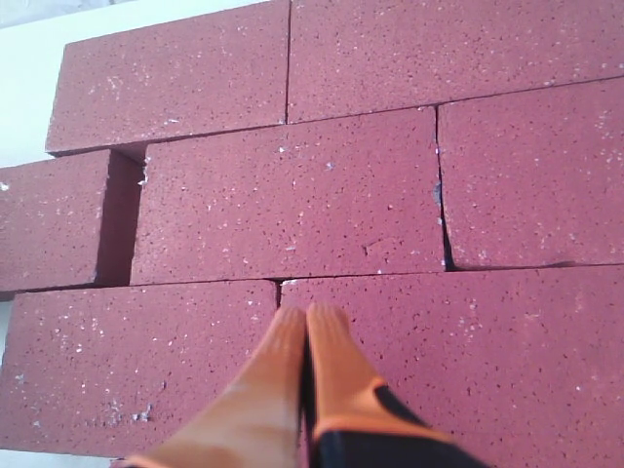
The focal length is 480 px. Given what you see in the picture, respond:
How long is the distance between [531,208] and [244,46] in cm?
26.0

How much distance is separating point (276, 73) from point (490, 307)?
23.8 cm

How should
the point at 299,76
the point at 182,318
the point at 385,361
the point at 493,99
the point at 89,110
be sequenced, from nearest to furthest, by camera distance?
the point at 385,361, the point at 493,99, the point at 182,318, the point at 299,76, the point at 89,110

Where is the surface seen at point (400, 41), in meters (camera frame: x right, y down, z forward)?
(0.067, -0.129, 0.361)

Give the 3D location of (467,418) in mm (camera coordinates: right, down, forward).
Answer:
(90, 118, 278)

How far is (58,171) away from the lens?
434 millimetres

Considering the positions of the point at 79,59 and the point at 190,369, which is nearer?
the point at 190,369

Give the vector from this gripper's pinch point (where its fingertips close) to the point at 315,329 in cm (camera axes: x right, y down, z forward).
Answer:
(0.2, -0.7, -1.9)

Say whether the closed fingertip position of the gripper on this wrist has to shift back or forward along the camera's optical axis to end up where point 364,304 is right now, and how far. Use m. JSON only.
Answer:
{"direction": "forward", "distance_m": 0.194}

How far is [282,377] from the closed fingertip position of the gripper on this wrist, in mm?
38

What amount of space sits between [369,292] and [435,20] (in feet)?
0.674

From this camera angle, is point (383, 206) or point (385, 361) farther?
point (383, 206)

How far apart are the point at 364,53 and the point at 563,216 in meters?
0.183

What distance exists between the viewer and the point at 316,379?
0.089 m

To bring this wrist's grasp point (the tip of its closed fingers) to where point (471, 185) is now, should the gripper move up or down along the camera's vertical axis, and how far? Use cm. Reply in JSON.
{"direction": "up", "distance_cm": 5.0}

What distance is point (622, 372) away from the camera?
261 millimetres

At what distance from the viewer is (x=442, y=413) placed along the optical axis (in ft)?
0.928

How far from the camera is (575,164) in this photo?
0.978 ft

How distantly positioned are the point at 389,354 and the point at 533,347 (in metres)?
0.083

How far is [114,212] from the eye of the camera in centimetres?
40.9

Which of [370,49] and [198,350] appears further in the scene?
[370,49]

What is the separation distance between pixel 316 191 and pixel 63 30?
0.408m

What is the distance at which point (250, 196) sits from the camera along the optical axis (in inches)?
14.37

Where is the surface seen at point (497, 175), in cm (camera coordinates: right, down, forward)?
(12.0, -2.4, 31.1)

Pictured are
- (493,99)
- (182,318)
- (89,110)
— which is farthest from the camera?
(89,110)

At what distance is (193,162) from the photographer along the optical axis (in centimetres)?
39.0

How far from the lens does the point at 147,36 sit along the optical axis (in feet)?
1.465
